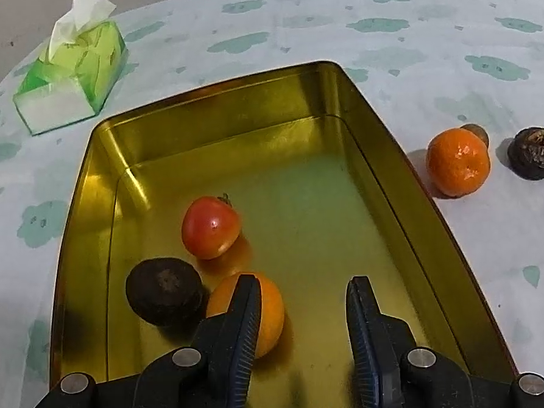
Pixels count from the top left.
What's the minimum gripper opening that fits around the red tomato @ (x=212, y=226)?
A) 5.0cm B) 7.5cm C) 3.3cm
C
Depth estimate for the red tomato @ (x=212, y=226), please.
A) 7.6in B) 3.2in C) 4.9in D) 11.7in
A
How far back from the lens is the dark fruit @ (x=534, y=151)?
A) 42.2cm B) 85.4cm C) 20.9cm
C
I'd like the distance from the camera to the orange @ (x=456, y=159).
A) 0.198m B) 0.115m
A
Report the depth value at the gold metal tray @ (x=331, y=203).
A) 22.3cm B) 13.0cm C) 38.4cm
A
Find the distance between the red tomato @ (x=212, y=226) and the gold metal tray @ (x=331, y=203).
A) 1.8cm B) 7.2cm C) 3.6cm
B
